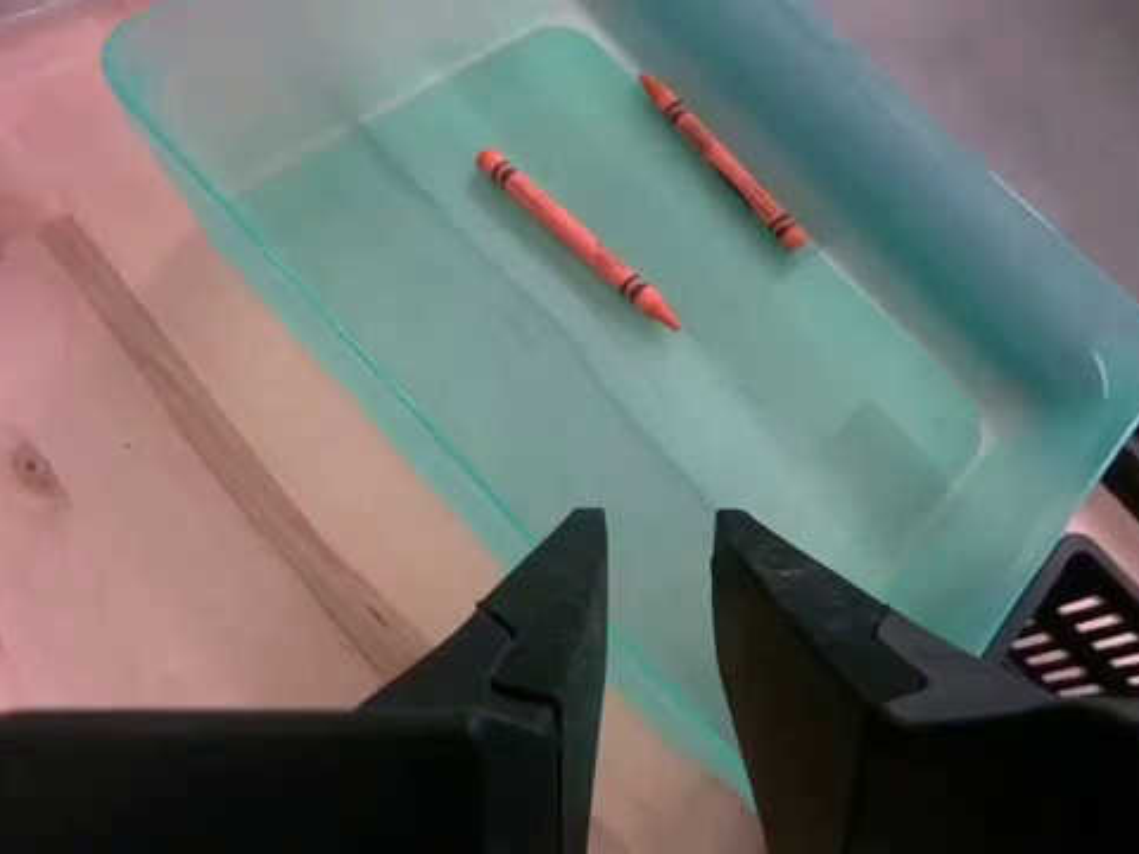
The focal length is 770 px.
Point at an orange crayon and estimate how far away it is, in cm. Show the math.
Pixel: (506, 176)
Edges: (479, 153), (680, 328)
Apparent span = sqrt((680 - 479)**2 + (328 - 153)**2) = 267 px
Real span ~ 9.2 cm
Depth = focal length * real span / apparent span = 770 * 9.2 / 267 = 26.5 cm
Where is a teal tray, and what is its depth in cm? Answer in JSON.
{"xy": [902, 383], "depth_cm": 28.0}
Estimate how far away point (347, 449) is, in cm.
22.9
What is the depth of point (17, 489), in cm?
20.5
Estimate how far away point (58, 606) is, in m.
0.198
